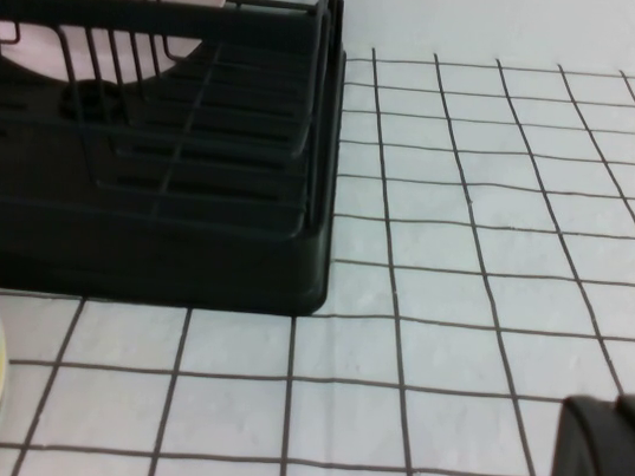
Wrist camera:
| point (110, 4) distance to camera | 29.8 cm |
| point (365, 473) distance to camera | 30.2 cm |
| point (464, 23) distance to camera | 59.6 cm |
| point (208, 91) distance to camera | 49.8 cm |
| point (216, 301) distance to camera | 36.0 cm |
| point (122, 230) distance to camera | 33.8 cm |
